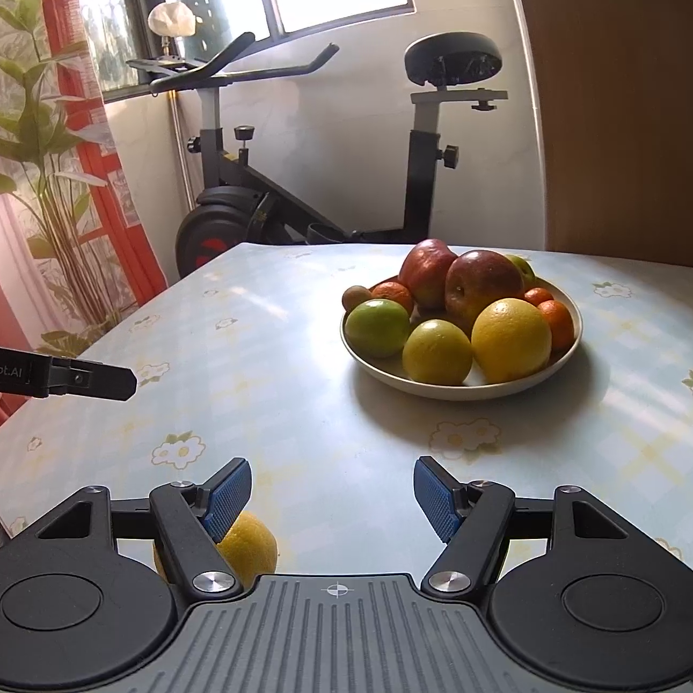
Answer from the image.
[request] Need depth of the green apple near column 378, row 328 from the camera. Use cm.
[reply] 29.4 cm
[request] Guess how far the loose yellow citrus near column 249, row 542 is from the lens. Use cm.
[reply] 15.8 cm
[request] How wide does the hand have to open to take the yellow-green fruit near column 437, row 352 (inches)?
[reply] 1.8 in
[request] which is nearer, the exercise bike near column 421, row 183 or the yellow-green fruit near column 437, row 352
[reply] the yellow-green fruit
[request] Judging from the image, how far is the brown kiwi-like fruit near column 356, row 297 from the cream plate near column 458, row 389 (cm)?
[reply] 13.0 cm
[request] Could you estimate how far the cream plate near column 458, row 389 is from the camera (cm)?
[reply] 23.5 cm
